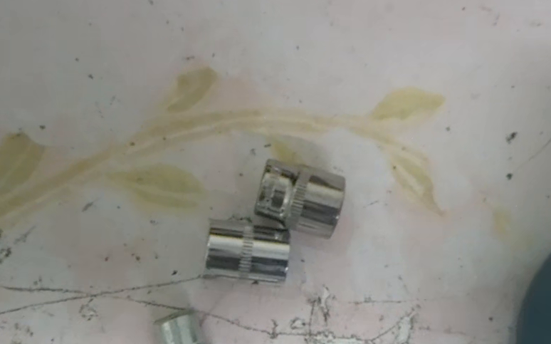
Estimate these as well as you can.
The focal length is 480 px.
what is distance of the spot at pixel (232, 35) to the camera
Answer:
About 6.5in from the camera.
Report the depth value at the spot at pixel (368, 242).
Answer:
The spot at pixel (368, 242) sits about 6.5in away.
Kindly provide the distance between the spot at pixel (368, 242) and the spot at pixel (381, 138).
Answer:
1.4in
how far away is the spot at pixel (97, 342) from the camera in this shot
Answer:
About 6.0in from the camera.
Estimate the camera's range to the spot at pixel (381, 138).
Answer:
6.7in from the camera.
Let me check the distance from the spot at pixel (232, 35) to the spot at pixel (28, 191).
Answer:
approx 3.1in
